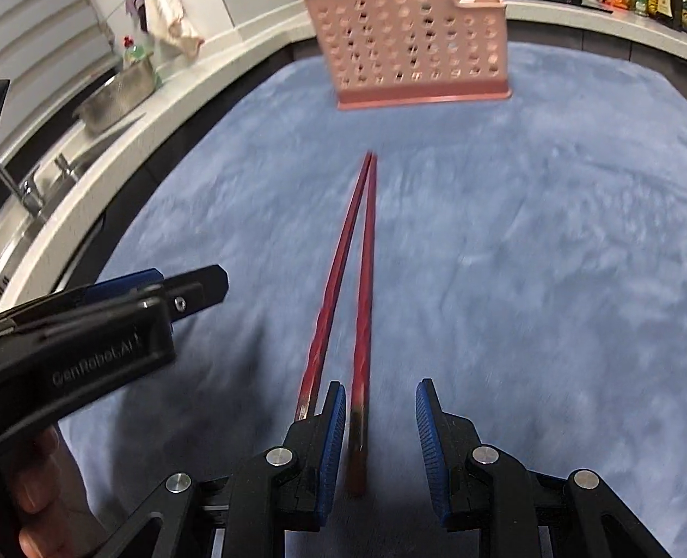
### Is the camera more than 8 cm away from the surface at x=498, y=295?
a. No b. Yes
b

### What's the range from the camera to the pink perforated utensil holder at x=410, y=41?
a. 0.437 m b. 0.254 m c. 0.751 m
b

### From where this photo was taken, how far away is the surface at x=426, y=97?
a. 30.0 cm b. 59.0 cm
a

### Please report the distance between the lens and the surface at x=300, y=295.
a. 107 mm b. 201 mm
b

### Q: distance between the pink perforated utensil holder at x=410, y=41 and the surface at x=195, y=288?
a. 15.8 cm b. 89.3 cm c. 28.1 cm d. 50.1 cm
c

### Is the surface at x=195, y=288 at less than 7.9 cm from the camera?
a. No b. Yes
a

